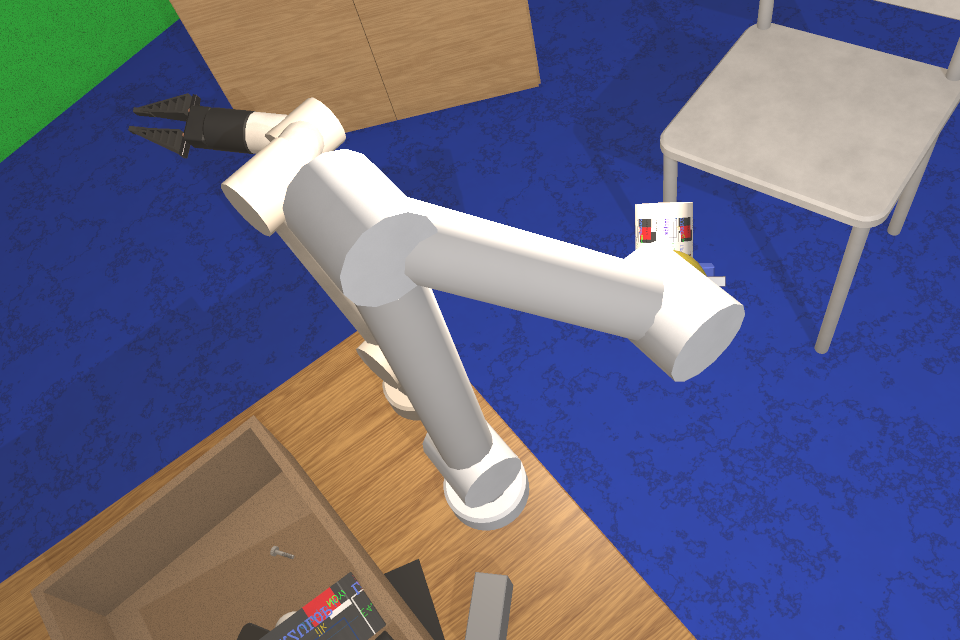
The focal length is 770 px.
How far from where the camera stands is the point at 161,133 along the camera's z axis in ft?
3.33

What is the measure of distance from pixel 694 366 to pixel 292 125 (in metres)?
0.59

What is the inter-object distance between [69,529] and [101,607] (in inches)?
41.22

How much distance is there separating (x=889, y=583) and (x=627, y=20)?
178.3cm

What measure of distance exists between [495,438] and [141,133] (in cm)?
62.8

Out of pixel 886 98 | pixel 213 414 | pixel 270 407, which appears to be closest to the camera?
pixel 270 407

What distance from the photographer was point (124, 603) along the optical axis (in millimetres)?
948

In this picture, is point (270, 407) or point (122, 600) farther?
point (270, 407)

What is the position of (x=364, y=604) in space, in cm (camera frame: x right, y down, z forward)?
(-11.5, 28.4, 77.2)

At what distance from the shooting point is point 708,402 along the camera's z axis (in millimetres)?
1693

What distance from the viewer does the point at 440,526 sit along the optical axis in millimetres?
927

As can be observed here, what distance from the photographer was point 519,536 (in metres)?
0.90

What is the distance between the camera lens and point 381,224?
48.3 centimetres

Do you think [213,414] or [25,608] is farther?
[213,414]

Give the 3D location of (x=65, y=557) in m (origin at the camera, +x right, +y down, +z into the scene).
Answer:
(-0.536, 0.307, 1.001)

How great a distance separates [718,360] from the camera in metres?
1.74

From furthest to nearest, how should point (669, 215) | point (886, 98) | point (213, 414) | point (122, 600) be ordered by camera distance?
point (213, 414), point (886, 98), point (122, 600), point (669, 215)

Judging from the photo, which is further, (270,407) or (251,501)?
(270,407)

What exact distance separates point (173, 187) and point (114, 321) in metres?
0.50

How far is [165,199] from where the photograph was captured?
2406 millimetres

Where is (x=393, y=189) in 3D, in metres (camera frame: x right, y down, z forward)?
(-0.058, -0.087, 0.515)

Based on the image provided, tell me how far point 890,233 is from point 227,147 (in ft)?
5.06

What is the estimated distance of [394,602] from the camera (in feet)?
2.52
